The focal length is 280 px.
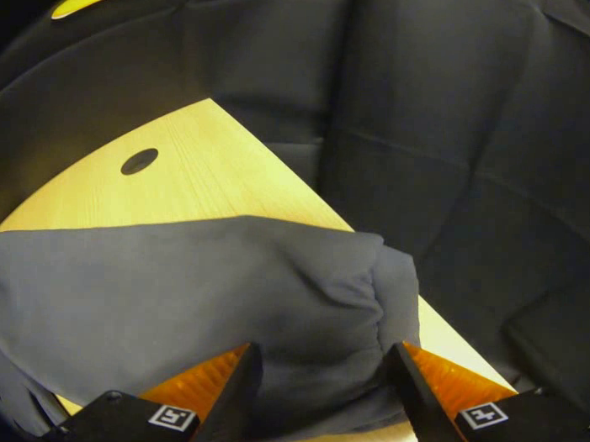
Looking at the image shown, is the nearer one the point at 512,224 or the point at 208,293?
the point at 208,293

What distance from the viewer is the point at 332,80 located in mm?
385

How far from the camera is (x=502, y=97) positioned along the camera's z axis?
0.764 feet

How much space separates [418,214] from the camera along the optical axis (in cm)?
41.1

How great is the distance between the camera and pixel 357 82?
1.127 feet

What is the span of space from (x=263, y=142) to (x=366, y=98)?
197 millimetres

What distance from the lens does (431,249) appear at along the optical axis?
1.414 ft

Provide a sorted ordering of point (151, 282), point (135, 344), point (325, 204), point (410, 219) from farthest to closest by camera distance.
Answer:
point (410, 219) → point (325, 204) → point (151, 282) → point (135, 344)

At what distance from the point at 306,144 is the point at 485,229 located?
1.151 ft

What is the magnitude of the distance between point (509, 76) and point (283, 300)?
384mm

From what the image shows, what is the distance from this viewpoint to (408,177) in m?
0.38

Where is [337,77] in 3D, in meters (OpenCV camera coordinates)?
(0.061, -0.264, 0.375)

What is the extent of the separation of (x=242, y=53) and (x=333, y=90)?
0.16 meters

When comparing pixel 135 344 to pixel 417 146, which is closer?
pixel 135 344

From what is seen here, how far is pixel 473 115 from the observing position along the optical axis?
0.27 m

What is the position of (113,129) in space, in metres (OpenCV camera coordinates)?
(-0.293, -0.169, 0.335)

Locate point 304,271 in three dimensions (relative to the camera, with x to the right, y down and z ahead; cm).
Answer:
(0.5, 3.5, 16.3)

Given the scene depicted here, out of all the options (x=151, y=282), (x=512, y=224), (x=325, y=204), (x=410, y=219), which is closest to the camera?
(x=151, y=282)

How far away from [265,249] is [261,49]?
0.36 metres

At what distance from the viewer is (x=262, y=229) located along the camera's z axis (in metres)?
0.19

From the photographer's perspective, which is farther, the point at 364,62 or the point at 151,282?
the point at 364,62

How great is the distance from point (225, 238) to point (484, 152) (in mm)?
348

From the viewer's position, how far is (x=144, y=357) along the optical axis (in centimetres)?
13.5
